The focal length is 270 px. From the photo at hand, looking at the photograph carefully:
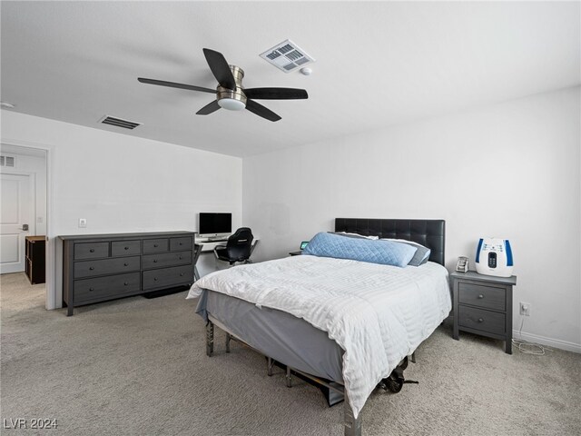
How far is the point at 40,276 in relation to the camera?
15.8 ft

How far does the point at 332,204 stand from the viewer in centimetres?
434

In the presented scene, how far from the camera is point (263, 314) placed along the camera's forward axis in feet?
6.07

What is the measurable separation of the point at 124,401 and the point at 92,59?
2.56 metres

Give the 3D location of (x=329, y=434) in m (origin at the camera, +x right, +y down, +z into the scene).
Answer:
(0.23, 1.24, 1.57)

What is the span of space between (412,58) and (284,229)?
3.41 meters

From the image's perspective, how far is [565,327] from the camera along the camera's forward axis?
8.50ft

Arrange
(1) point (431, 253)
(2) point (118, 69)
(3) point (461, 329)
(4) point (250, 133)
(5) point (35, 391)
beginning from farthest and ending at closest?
(4) point (250, 133) → (1) point (431, 253) → (3) point (461, 329) → (2) point (118, 69) → (5) point (35, 391)

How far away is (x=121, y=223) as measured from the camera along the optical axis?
4215mm

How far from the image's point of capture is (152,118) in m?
3.52

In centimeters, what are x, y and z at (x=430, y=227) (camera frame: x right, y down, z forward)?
(169, 11, 331)

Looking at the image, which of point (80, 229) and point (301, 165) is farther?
point (301, 165)

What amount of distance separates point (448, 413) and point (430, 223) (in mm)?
2087

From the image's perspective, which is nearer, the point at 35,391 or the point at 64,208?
the point at 35,391

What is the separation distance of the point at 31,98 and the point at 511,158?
510cm

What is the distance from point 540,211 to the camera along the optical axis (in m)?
2.71

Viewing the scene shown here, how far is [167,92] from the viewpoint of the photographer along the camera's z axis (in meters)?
2.76

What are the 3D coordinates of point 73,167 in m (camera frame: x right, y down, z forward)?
(-2.97, -0.69, 3.76)

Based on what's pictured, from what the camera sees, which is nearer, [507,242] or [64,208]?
[507,242]

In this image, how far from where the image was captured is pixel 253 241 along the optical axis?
5508 millimetres

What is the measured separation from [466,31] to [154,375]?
3.34 meters

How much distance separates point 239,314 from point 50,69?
2605mm

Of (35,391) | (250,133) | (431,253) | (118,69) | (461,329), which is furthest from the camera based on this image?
(250,133)
